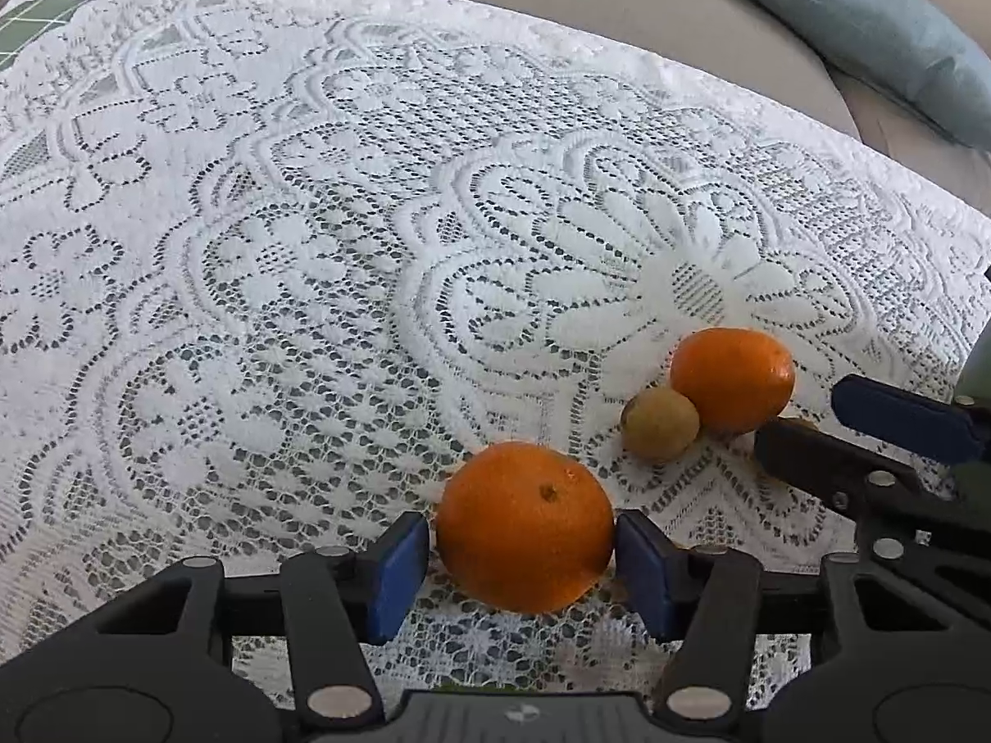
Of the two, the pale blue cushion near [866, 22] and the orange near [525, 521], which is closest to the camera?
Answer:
the orange
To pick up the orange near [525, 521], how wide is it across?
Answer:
0.043 m
